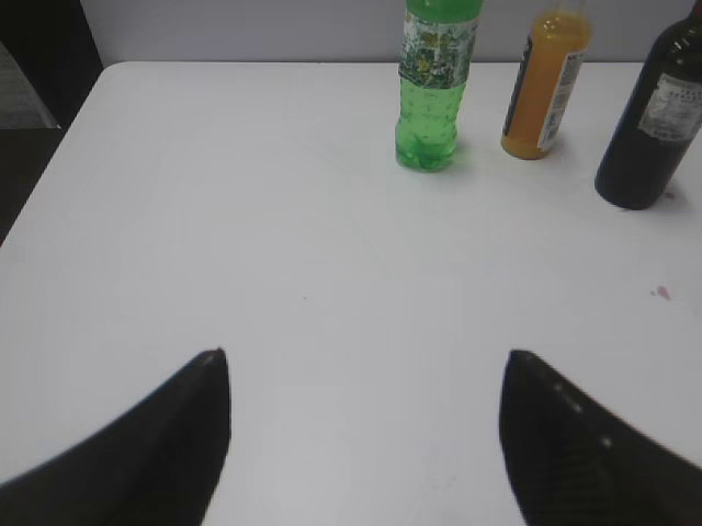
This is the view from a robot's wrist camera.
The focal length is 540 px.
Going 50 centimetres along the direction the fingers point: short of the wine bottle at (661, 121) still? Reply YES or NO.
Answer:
NO
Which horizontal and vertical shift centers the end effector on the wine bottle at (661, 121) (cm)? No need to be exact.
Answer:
24 to the right and 2 up
